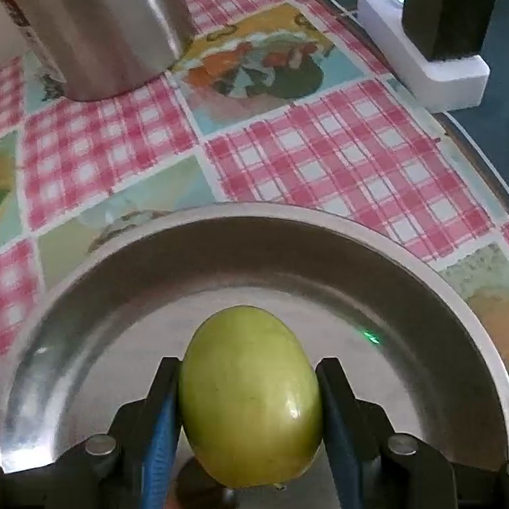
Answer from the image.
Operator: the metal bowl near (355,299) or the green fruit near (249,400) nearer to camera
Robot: The green fruit is nearer.
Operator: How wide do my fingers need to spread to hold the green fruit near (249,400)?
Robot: The green fruit near (249,400): about 3.7 cm.
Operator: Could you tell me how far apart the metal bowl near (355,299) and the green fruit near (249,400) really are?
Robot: It comes to 9.7 cm.
